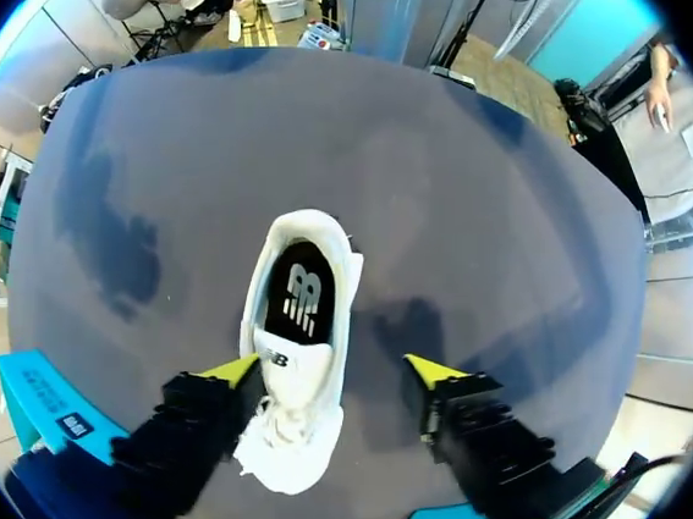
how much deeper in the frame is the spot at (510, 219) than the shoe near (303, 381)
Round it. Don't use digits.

thirteen centimetres

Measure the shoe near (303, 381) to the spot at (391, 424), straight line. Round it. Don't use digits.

sixteen centimetres

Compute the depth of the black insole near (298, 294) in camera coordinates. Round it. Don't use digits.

twenty-two centimetres

